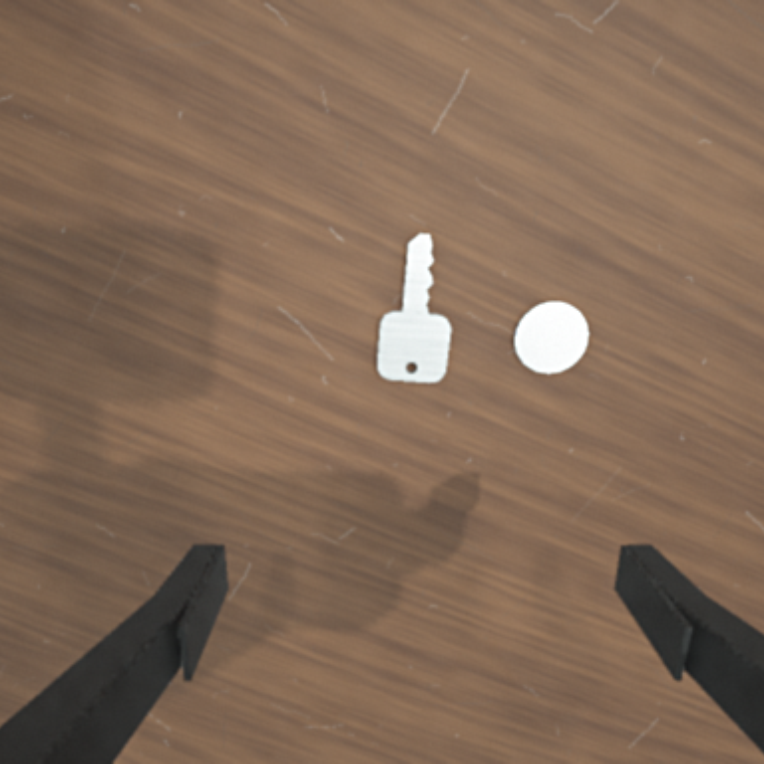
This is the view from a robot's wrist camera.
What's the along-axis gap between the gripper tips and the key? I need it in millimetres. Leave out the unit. 62
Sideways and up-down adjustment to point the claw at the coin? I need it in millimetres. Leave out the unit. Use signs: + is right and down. (44, -37)
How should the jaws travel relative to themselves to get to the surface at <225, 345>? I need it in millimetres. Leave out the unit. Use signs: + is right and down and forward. (-58, -34, 67)
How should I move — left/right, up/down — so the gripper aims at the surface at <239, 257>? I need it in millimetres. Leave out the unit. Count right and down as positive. (-51, -61)
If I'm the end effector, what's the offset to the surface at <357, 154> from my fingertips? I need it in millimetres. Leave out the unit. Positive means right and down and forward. (-15, -90, 65)
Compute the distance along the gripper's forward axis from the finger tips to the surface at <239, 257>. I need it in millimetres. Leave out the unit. 67
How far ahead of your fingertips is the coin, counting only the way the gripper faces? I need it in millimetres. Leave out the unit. 63
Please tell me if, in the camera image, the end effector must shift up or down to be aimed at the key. up
